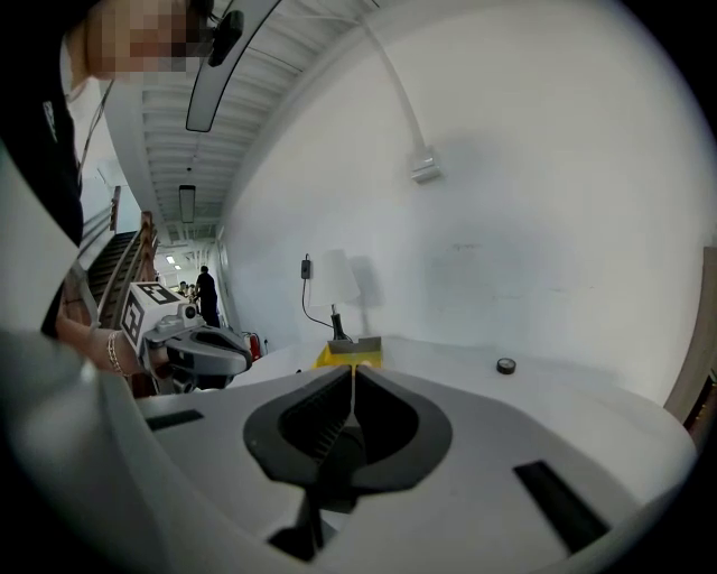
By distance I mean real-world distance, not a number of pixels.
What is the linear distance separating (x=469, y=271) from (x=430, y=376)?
1.028 feet

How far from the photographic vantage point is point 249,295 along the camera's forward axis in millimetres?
1819

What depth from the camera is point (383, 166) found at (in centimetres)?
54.4

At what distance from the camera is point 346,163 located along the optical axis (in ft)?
2.106

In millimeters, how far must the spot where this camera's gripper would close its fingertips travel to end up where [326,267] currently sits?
440

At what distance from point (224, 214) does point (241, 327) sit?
6.330 ft

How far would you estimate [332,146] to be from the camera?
2.208 feet

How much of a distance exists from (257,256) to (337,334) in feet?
4.138

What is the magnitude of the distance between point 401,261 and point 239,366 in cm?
53.8

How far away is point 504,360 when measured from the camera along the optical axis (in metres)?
0.331

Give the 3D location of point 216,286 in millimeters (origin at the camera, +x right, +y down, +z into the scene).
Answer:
(-3313, 84, 3363)

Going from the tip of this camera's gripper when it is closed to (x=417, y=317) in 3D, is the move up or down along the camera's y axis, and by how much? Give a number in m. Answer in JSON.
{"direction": "down", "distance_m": 0.071}

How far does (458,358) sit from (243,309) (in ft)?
8.420

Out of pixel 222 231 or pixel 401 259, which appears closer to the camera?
pixel 401 259

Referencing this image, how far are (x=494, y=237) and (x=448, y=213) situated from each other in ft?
0.488

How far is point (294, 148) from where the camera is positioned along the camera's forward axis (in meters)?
0.858

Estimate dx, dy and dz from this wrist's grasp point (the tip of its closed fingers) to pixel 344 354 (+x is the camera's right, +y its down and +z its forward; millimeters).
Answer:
(-33, 202, 465)

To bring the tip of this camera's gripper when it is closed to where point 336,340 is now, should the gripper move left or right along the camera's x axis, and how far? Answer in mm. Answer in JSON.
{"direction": "left", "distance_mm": 62}

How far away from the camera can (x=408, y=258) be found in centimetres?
55.9

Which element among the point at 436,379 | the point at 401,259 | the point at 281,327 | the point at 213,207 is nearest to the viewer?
the point at 436,379

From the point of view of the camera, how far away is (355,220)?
670 millimetres

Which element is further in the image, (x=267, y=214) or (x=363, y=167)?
(x=267, y=214)

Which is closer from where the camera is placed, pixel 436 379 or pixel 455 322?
pixel 436 379

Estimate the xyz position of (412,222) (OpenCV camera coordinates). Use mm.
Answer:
(188, -200, 525)

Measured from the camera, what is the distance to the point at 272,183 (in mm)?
1073

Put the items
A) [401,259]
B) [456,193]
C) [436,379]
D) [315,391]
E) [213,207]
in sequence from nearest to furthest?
[315,391] < [436,379] < [456,193] < [401,259] < [213,207]

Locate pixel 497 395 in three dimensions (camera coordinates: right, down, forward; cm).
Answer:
(30.5, 24.1, 25.8)
